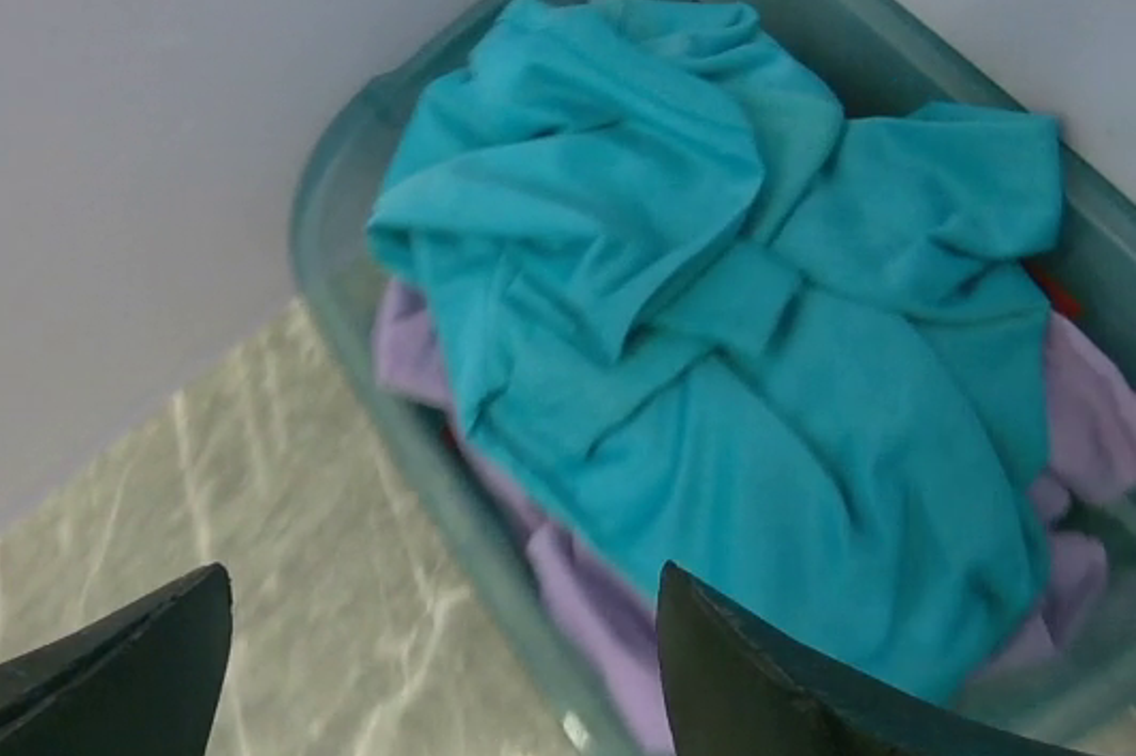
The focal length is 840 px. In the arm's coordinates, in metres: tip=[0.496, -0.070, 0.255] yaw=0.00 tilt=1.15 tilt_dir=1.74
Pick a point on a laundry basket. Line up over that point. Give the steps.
Laundry basket: pixel (887, 65)
Where the gripper would land: (617, 645)
Error right in the image ≈ 0.110 m
Error up in the image ≈ 0.213 m
Image right, in the arm's axes = (cos(yaw), sin(yaw)) = (cos(0.00), sin(0.00)) = (1.000, 0.000)
Image up, in the arm's axes = (-sin(yaw), cos(yaw)) = (0.000, 1.000)
Move = error right · image right + error up · image up = 0.110 · (1.000, 0.000) + 0.213 · (0.000, 1.000) = (0.110, 0.213) m
Target = tip + move = (0.496, -0.070) + (0.110, 0.213) = (0.606, 0.143) m
Distance to move = √(0.110² + 0.213²) = 0.240 m
Lined up before moving (within 0.02 m)? 0.240 ≥ 0.02, so no
